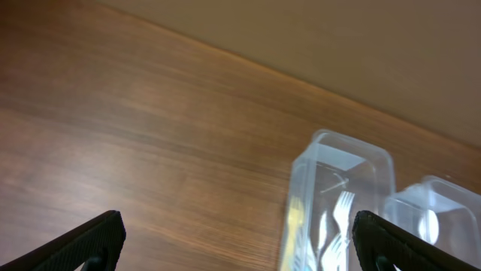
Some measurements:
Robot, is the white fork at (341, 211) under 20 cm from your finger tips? no
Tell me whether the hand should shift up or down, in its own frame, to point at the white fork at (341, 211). down
